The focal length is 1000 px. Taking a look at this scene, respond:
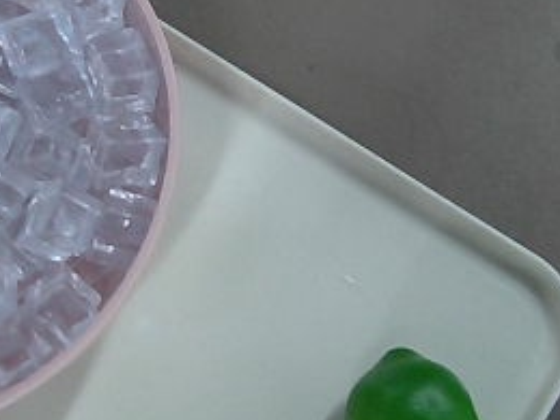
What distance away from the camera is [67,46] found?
34.7 cm

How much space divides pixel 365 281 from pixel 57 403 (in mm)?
134

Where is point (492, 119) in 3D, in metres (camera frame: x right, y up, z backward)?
(0.092, 0.039, -0.430)

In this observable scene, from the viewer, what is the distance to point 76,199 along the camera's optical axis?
0.359m

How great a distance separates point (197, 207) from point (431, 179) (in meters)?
0.101

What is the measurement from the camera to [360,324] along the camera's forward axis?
16.05 inches

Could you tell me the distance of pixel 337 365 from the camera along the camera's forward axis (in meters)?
0.404

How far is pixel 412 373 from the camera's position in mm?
365

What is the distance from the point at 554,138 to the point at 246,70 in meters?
0.137

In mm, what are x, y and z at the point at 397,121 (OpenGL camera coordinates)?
(51, 38, -431)

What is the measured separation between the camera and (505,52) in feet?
1.435

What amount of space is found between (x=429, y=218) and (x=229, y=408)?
0.113 meters

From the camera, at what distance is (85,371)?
0.407 metres

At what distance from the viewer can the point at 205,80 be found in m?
0.436

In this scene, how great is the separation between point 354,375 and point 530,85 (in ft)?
0.488

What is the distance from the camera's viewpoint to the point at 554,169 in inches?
16.67

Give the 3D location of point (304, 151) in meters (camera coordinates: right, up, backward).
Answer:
(0.011, 0.025, -0.427)

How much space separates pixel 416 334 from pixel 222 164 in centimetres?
10.9
